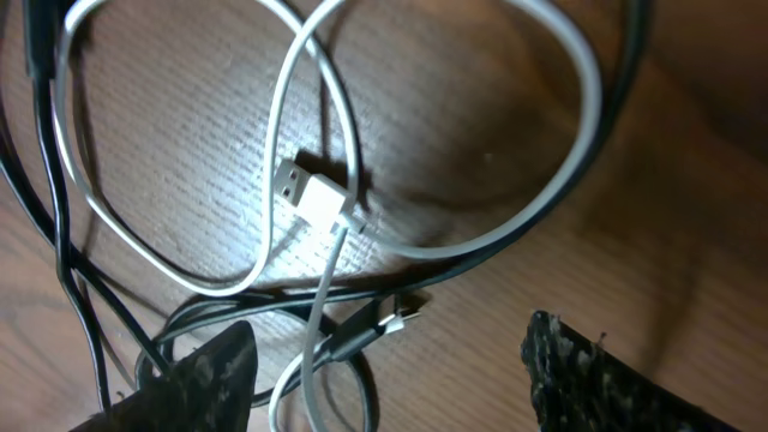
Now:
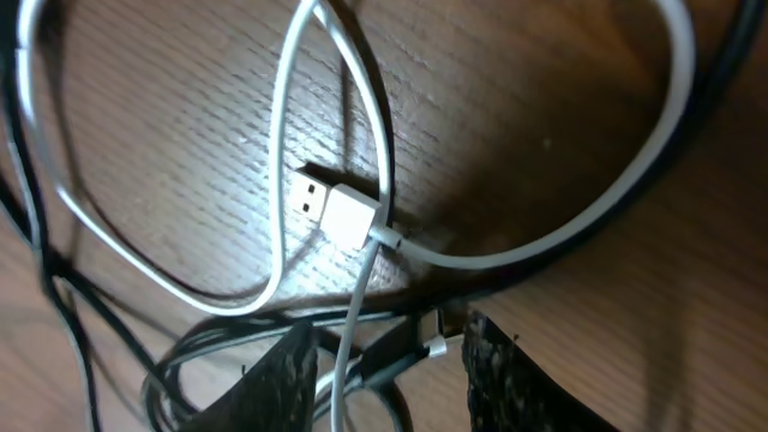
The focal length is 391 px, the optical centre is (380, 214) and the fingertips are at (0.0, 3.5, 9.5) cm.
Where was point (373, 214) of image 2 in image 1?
[343, 201]
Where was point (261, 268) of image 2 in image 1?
[251, 256]
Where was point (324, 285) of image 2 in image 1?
[304, 271]
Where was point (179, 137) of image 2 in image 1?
[184, 141]
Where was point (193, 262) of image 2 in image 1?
[190, 250]
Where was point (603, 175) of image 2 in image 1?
[532, 185]
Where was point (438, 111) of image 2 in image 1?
[401, 128]
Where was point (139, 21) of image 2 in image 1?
[157, 44]
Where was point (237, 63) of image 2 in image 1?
[237, 81]
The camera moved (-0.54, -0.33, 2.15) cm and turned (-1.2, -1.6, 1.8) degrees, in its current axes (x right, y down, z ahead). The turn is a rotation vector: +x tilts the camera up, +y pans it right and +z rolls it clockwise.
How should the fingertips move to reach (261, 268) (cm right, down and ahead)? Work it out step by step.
Same point in image 1: (251, 256)
Lens distortion: small
Corrected for the turn = (251, 256) rotated by (1.2, 1.6, -1.8) degrees = (264, 251)
Shift in y = 251 - 268 = -17 px
Pixels from centre = 251 - 214 = 37 px
Depth = (focal length · move down - pixels from centre · move ahead) / shift = (391 · (-0.33) - 37 · 2.15) / (-17) = (-129.03 - 79.55) / (-17) = -208.58 / (-17) = 12.3 cm
Right of the camera = (x - centre x) · depth / focal length = (261 - 380) · 12.3 / 391 = -3.7 cm
Down from the camera = (y - centre y) · depth / focal length = (268 - 214) · 12.3 / 391 = 1.7 cm
From the fingertips = (right, down, depth) - fingertips = (-3.7, 1.7, 12.3) - (0.0, 3.5, 9.5) = (-3.7, -1.8, 2.8) cm
Is that point where the fingertips would close? no
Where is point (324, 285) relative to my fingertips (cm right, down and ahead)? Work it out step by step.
Same point in image 1: (304, 271)
Lens distortion: small
Corrected for the turn = (304, 271) rotated by (1.2, 1.6, -1.8) degrees = (317, 265)
Shift in y = 265 - 285 = -20 px
Pixels from centre = 265 - 214 = 51 px
Depth = (focal length · move down - pixels from centre · move ahead) / shift = (391 · (-0.33) - 51 · 2.15) / (-20) = (-129.03 - 109.65) / (-20) = -238.68 / (-20) = 11.9 cm
Right of the camera = (x - centre x) · depth / focal length = (324 - 380) · 11.9 / 391 = -1.7 cm
Down from the camera = (y - centre y) · depth / focal length = (285 - 214) · 11.9 / 391 = 2.2 cm
From the fingertips = (right, down, depth) - fingertips = (-1.7, 2.2, 11.9) - (0.0, 3.5, 9.5) = (-1.7, -1.3, 2.4) cm
Is that point where the fingertips would close? no
